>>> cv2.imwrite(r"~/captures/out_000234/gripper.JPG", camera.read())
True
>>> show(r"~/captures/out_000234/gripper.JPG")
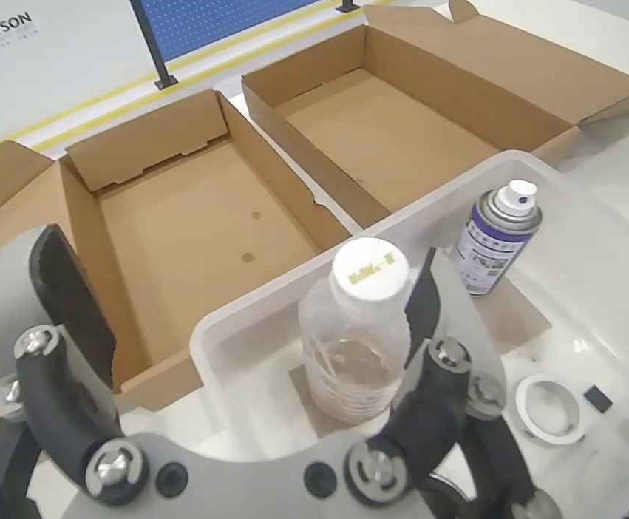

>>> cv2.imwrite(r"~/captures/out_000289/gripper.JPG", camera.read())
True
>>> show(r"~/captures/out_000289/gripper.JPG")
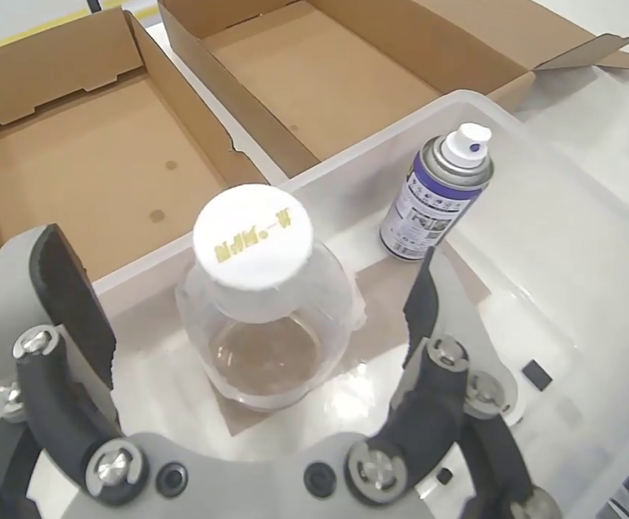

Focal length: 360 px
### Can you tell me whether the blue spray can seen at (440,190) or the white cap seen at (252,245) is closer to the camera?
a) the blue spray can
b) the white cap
b

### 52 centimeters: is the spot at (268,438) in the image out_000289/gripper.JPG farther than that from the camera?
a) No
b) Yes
a

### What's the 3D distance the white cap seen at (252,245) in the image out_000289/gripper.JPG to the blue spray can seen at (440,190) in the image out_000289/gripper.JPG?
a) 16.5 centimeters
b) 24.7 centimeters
a

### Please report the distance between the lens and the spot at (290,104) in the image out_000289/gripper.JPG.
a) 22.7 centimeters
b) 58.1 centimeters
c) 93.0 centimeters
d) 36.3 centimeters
d

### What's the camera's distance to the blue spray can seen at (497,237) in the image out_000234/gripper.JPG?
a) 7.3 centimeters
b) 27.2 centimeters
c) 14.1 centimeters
b

